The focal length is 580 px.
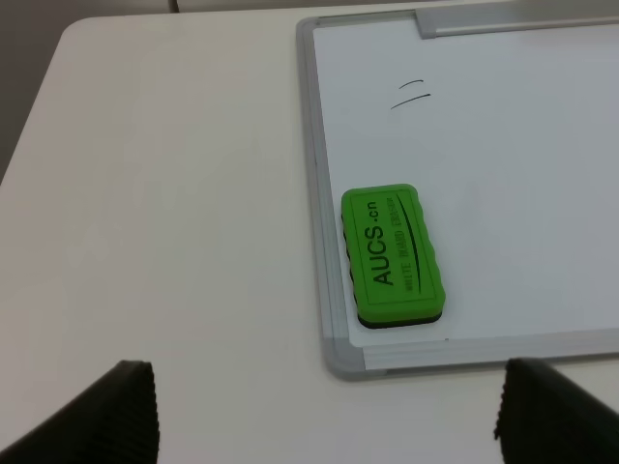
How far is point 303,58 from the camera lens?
1.872ft

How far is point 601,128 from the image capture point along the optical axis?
1.660 ft

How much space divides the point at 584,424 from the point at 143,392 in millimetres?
73

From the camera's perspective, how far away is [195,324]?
15.90 inches

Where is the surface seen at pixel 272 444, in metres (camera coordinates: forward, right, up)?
(0.353, -0.026, -0.125)

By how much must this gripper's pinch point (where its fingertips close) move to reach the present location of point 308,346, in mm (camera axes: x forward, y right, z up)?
(267, -8, -44)

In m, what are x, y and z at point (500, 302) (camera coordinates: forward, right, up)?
(0.405, 0.127, -0.046)

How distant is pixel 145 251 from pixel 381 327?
185 millimetres

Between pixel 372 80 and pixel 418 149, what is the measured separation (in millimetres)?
95

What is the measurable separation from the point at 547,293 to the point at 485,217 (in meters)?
0.07

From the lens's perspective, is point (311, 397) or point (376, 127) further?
point (376, 127)

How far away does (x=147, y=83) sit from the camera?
55.3 centimetres

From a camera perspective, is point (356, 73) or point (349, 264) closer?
point (349, 264)

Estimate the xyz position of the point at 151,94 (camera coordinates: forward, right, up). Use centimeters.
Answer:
(54.5, -15.1, 13.1)

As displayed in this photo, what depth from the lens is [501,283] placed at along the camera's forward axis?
41.4 cm

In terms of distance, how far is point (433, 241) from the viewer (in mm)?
437

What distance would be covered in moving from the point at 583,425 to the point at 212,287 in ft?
1.15

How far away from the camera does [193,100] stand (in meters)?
0.54

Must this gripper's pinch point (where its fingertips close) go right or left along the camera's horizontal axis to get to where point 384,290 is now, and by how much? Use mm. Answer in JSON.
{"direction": "right", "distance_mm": 42}

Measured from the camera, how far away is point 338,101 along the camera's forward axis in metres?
0.53

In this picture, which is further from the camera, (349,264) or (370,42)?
(370,42)

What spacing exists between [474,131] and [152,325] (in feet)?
1.01

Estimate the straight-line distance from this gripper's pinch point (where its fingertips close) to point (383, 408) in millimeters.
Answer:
255

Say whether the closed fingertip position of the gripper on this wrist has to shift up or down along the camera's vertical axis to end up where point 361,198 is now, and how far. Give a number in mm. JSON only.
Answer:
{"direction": "up", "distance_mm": 58}

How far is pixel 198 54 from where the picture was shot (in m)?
0.58
